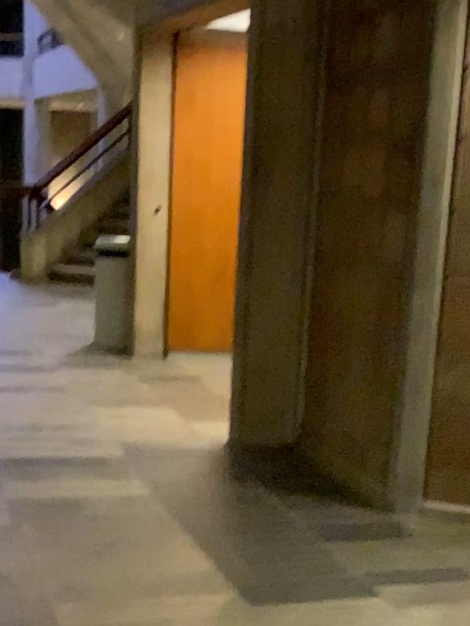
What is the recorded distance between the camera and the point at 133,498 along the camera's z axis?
4.72m

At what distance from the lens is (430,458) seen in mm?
4631

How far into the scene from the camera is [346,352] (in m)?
4.99

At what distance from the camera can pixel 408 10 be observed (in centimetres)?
471

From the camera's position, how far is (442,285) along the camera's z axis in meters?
4.54
